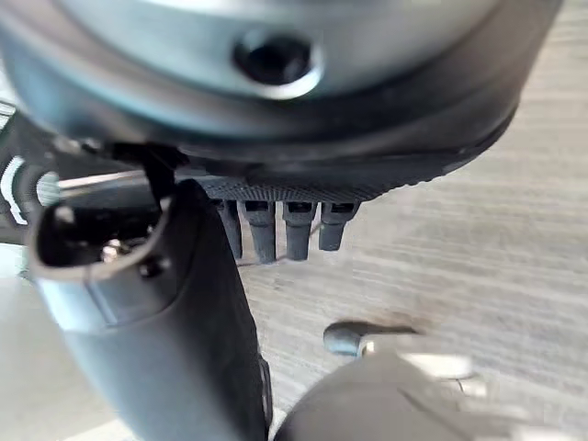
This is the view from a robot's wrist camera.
How far is the spot at pixel column 348, row 248 from where the picture was taken, in m?
Answer: 0.624 m
Which is closer: the spot at pixel column 470, row 231, the spot at pixel column 219, row 176?
Answer: the spot at pixel column 219, row 176
The spot at pixel column 192, row 412 is how far from the camera, in m?
Answer: 0.066 m
What depth does the camera see the spot at pixel column 284, row 337 at, in m?
Answer: 0.687 m
Taking 0.1 m as the threshold, is the spot at pixel column 439, row 107 beyond it from the camera?
Answer: no
Depth reading at the spot at pixel column 449, row 316, in m?
Answer: 0.534 m
how far is the spot at pixel column 439, row 107 from the spot at pixel column 449, row 316 in real life
Give it in m.
Answer: 0.582 m
